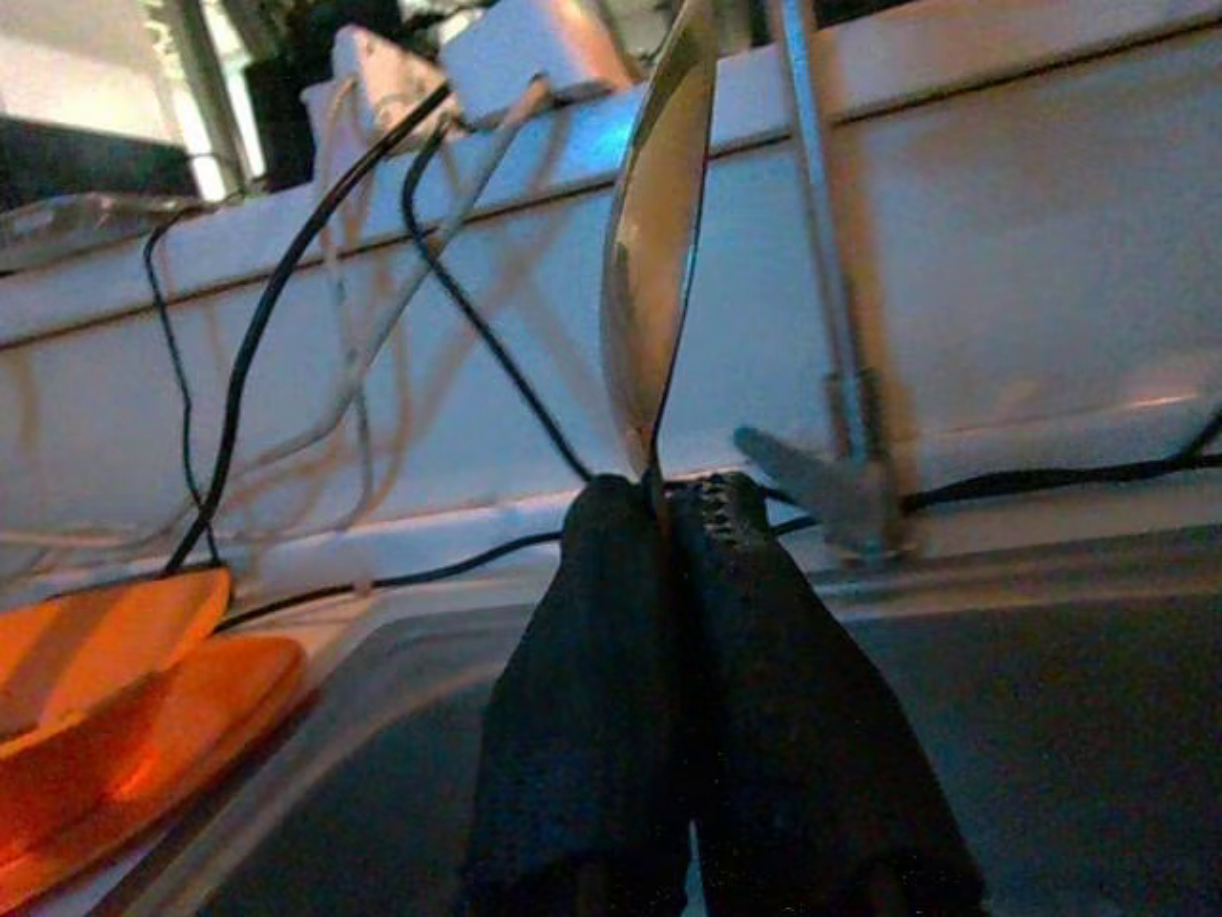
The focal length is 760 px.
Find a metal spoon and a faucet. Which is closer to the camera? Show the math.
Metal spoon: at (659, 249), depth ≈ 10.5 cm
Faucet: at (841, 287), depth ≈ 32.5 cm
Comparison: 10.5 < 32.5
Answer: metal spoon
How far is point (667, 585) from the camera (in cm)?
7.7
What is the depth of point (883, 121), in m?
0.34
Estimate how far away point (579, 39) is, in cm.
34.1
